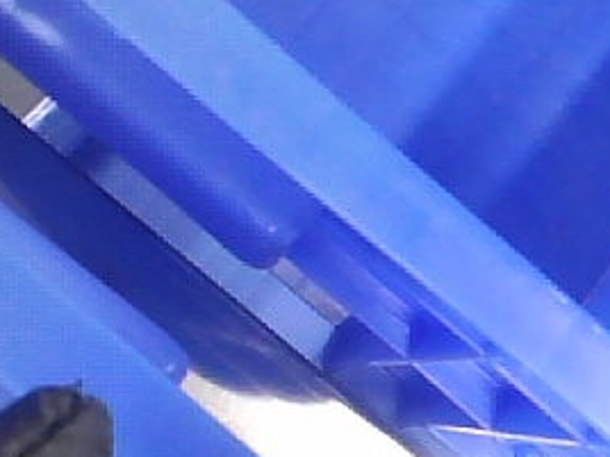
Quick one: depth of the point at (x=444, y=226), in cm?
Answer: The depth is 17.3 centimeters.
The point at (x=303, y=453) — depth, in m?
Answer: The depth is 0.306 meters.
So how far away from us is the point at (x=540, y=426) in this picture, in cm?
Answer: Maybe 22.2 centimeters.
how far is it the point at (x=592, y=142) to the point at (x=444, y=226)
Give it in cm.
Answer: They're about 18.7 centimeters apart.
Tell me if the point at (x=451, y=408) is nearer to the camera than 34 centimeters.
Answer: Yes
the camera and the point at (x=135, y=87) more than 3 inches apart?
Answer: Yes
